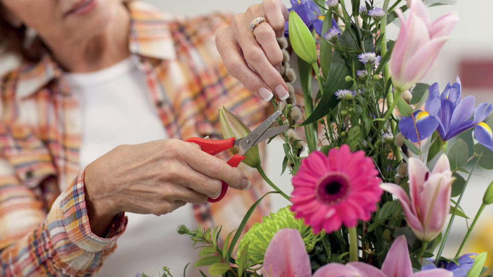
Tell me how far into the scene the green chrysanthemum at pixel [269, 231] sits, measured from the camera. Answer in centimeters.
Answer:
68.3 cm
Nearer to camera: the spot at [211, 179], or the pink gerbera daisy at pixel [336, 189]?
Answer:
The pink gerbera daisy at pixel [336, 189]
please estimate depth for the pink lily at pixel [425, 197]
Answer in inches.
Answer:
23.6 in
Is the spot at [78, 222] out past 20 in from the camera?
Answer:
Yes
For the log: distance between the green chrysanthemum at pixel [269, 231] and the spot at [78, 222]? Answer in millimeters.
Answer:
440 mm
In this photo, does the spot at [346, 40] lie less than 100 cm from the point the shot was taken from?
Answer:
Yes
